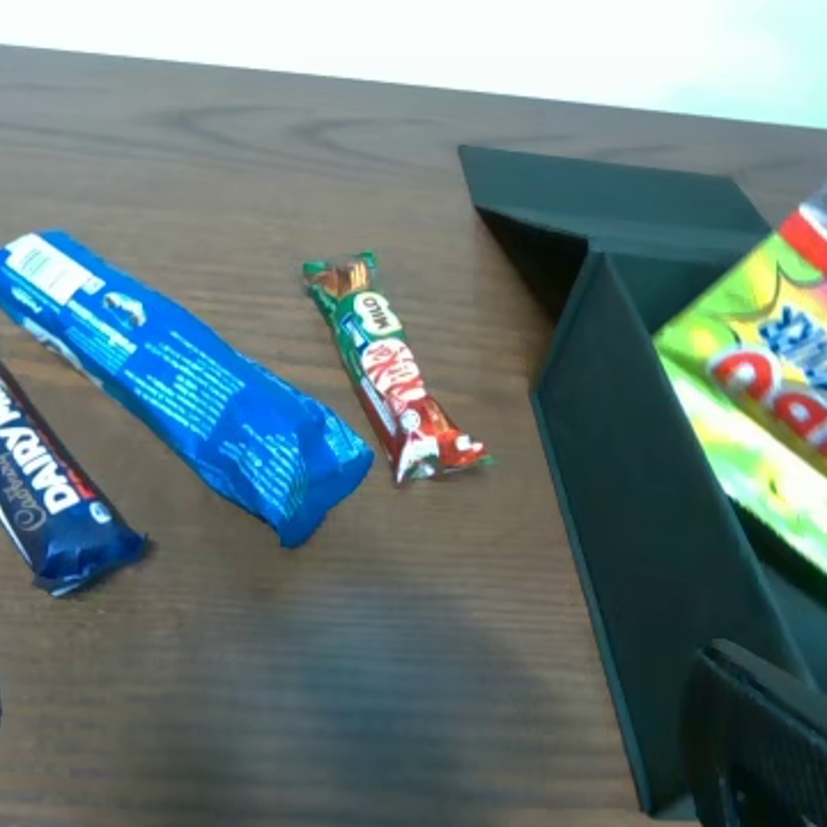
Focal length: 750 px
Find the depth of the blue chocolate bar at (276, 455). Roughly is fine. 26 centimeters.
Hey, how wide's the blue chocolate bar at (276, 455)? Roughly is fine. 4 centimeters.
